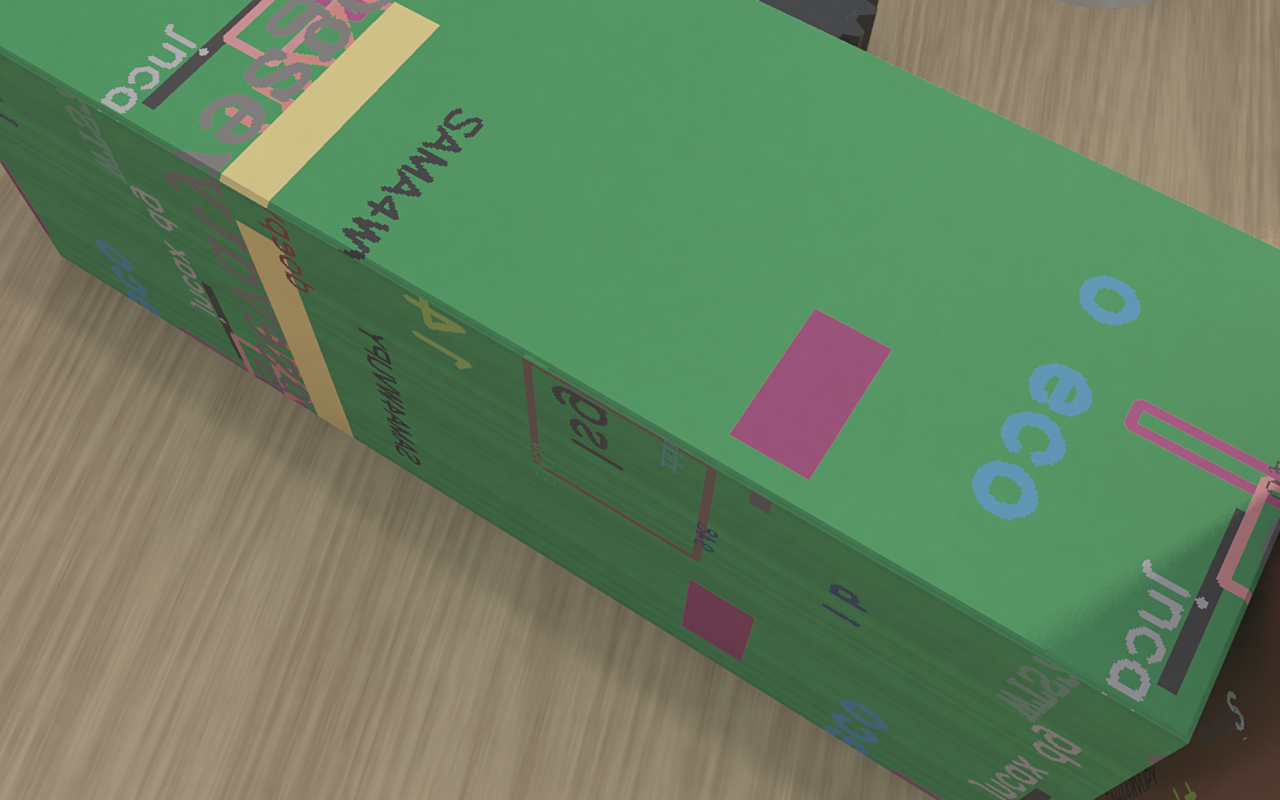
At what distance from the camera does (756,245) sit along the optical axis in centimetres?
17.6

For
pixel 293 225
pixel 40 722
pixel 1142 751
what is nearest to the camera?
pixel 1142 751

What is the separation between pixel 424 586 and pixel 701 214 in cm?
9.0

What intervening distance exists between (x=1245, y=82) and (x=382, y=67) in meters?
0.202

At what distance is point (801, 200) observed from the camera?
0.180 meters

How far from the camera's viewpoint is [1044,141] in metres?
0.186

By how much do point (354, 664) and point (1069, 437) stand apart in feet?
0.412

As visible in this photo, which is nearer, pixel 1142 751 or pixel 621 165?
pixel 1142 751

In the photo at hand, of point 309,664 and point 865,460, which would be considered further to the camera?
point 309,664

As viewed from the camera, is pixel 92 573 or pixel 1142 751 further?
pixel 92 573

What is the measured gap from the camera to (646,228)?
0.177m

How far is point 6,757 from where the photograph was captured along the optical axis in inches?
8.37

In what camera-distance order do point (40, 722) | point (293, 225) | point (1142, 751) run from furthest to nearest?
point (40, 722), point (293, 225), point (1142, 751)

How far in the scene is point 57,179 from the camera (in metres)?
0.221

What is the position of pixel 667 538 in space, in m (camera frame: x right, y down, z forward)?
(0.004, 0.020, 0.189)

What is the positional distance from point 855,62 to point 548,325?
0.064 meters

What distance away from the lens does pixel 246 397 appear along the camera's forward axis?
245mm

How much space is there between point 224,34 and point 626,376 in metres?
0.083

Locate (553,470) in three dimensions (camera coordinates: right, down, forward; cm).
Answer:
(-1.3, 1.1, 19.4)

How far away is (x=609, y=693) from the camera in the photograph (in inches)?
8.67

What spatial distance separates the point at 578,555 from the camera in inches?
8.63

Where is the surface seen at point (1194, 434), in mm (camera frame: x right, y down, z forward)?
(71, 4, 164)

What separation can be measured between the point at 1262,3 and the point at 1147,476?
19.2 centimetres
